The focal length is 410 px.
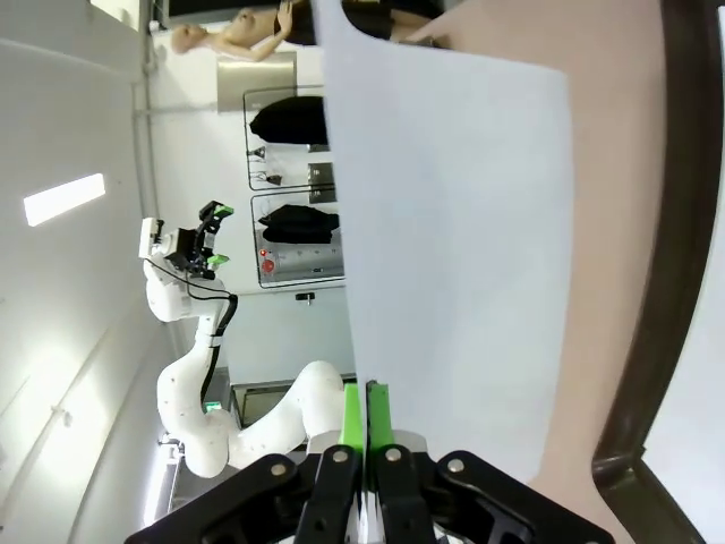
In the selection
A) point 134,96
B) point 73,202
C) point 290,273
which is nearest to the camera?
point 73,202

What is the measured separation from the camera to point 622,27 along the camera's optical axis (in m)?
0.208

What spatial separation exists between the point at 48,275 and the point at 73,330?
44.0 centimetres

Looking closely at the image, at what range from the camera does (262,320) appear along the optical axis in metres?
4.894

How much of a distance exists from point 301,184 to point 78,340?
9.213 feet

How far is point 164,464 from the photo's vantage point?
3.351 meters

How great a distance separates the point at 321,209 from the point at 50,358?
317.3 cm

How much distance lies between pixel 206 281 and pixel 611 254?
729 millimetres

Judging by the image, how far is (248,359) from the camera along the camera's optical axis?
16.488 ft

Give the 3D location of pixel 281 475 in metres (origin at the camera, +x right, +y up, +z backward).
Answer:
(-0.021, -0.048, -0.094)

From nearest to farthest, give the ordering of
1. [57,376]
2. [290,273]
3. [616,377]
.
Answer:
1. [616,377]
2. [57,376]
3. [290,273]

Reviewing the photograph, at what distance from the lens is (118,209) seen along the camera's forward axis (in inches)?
127.68

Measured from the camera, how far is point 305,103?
3.872m

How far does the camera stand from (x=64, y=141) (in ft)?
7.549

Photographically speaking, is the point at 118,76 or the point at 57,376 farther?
the point at 118,76

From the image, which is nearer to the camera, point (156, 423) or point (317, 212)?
point (156, 423)

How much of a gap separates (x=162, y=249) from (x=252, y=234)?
3881mm

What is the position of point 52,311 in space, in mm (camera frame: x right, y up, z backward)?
(-2013, -167, -2083)

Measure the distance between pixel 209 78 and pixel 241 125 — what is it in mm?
679

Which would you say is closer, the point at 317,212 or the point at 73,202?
the point at 73,202

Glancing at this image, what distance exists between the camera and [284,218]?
4.331m

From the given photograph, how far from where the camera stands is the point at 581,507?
12.46 inches

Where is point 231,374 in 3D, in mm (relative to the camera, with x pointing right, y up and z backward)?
(-1738, -1163, -5048)
